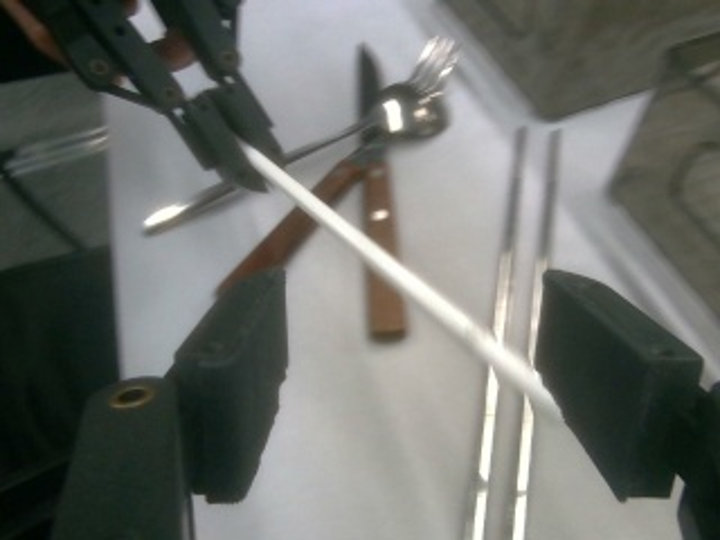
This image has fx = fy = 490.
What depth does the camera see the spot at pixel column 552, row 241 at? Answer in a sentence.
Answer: The spot at pixel column 552, row 241 is at a depth of 23.1 centimetres.
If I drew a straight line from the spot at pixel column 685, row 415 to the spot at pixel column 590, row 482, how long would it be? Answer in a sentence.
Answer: The direct distance between the spot at pixel column 685, row 415 and the spot at pixel column 590, row 482 works out to 12.6 centimetres.
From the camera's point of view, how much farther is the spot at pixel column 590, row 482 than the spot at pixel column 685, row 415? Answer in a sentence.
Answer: The difference in camera distance, the spot at pixel column 590, row 482 minus the spot at pixel column 685, row 415, is 10.6 centimetres.
